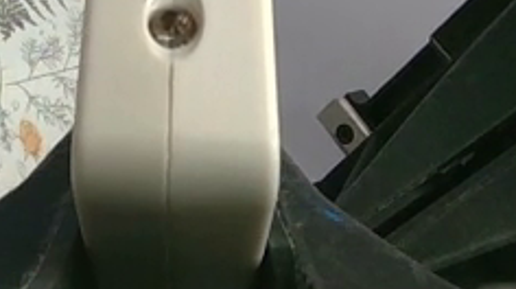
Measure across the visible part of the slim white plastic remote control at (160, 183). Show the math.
True size ≈ 1.9 cm
Edges: (73, 183), (278, 183)
Apparent size = 278 − 73 = 205 px
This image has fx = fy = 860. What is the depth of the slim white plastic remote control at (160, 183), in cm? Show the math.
Distance = focal length × true size / apparent size = 860 × 1.9 / 205 = 8.0 cm
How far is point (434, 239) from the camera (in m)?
0.176
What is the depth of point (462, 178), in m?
0.185
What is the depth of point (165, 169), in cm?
7.7
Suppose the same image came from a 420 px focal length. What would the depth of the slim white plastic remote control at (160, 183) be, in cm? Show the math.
Distance = focal length × true size / apparent size = 420 × 1.9 / 205 = 3.9 cm
